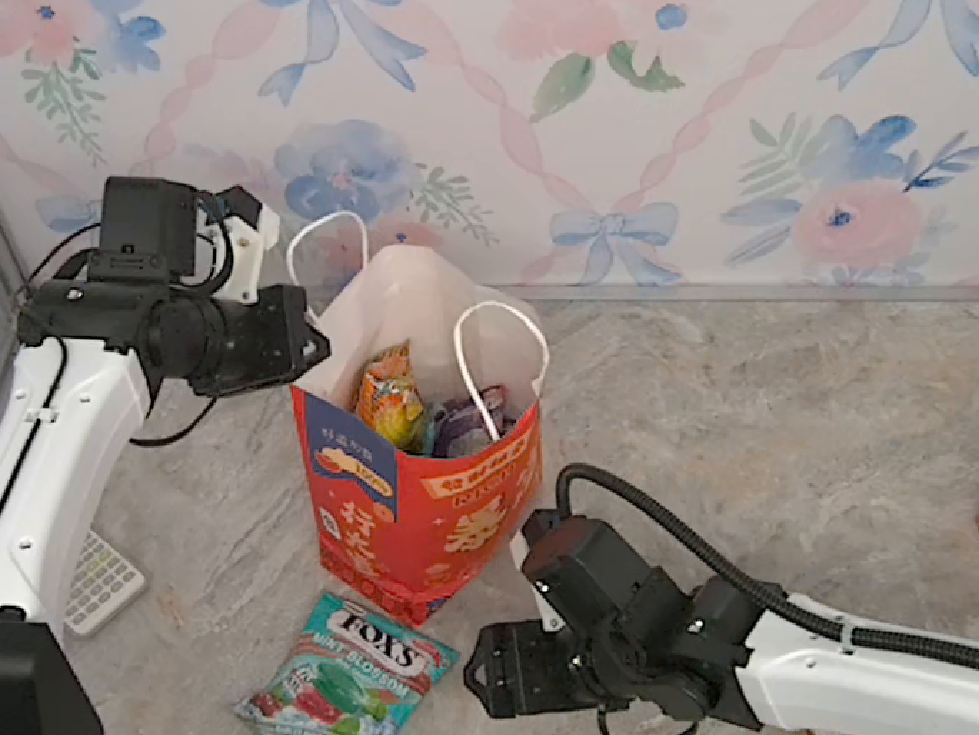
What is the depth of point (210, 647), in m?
0.96
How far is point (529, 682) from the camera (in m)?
0.75
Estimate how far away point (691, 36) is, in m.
1.03
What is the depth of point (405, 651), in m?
0.93
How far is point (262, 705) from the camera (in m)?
0.89
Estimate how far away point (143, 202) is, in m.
0.66
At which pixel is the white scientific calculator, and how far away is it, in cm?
(103, 582), 97.9 cm
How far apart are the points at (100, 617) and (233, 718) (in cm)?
16.3
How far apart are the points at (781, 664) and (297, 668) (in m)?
0.46
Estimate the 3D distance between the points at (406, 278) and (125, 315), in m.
0.34
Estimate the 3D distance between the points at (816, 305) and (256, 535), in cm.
68.0
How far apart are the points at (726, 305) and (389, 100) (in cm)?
45.0
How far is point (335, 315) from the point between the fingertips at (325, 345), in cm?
2.7
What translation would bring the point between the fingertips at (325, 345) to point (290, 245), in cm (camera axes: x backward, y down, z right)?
6.1, -7.1, -1.7
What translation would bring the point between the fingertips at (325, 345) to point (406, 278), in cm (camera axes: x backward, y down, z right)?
-4.9, -6.0, 6.3
